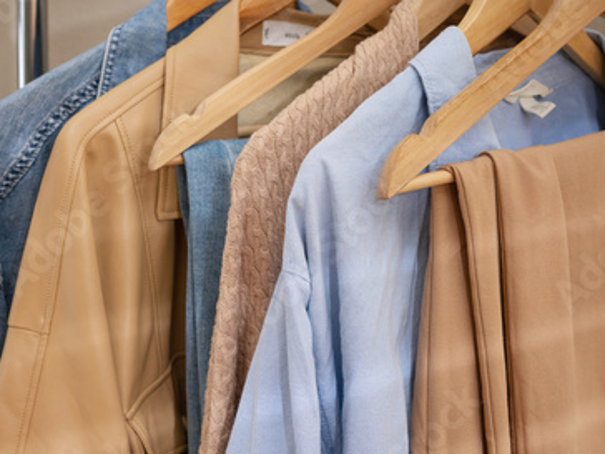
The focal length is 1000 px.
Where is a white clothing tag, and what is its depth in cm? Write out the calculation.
Position in the image: (283, 32)
Opposite edges: (263, 34), (313, 30)
Span in pixels = sqrt((313 - 263)**2 + (34 - 30)**2) = 50 px
Physical span ~ 6.0 cm
Depth = focal length * physical span / span in pixels = 1000 * 6.0 / 50 = 120.0 cm
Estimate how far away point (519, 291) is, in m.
0.983
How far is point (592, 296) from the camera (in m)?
1.053
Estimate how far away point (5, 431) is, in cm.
101.4
